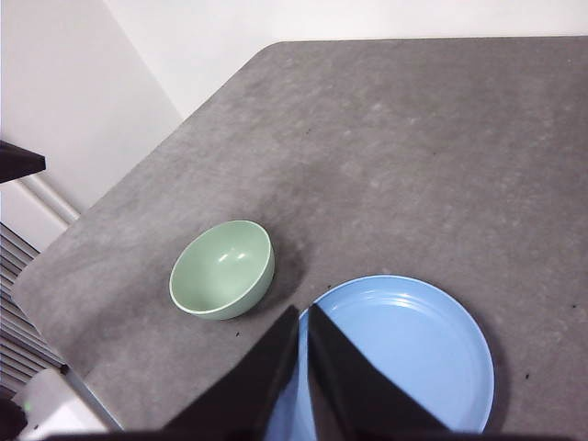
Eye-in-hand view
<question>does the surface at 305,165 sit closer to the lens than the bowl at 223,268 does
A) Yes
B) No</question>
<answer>B</answer>
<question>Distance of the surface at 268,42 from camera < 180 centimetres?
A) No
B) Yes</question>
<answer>B</answer>
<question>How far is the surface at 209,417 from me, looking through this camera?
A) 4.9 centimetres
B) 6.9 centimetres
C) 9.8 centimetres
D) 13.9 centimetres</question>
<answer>B</answer>
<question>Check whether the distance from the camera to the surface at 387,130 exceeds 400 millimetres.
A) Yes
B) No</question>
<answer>A</answer>
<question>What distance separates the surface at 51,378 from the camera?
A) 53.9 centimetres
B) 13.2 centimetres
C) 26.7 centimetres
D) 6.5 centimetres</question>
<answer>A</answer>
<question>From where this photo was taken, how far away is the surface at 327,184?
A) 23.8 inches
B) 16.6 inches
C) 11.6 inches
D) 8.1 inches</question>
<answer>A</answer>
